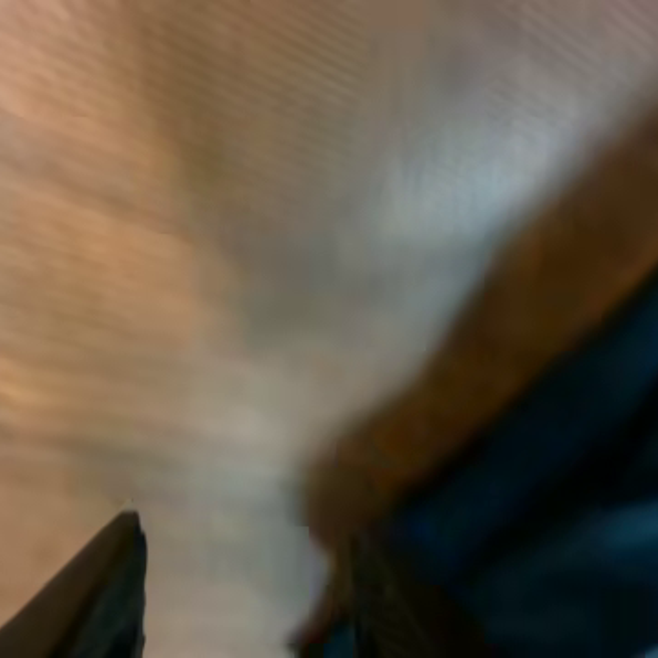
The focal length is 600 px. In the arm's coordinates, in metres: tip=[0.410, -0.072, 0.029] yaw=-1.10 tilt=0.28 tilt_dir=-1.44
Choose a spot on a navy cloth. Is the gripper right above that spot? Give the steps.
Navy cloth: at (622, 530)
Spot straight below the gripper: (198, 389)
Offset right in the image ~ 0.121 m
Offset up in the image ~ -0.062 m
Image right, in the arm's axes = (cos(yaw), sin(yaw)) = (cos(-1.10), sin(-1.10)) = (0.454, -0.891)
Image up, in the arm's axes = (-sin(yaw), cos(yaw)) = (0.891, 0.454)
Move = offset right * image right + offset up * image up = 0.121 * (0.454, -0.891) + (-0.062) * (0.891, 0.454) = (0.000, -0.136) m
New position = tip + move = (0.410, -0.072) + (0.000, -0.136) = (0.410, -0.208) m
Length of the move = sqrt(0.000**2 + (-0.136)**2) = 0.136 m
Lined up (within 0.02 m)? 0.136 >= 0.02, so no
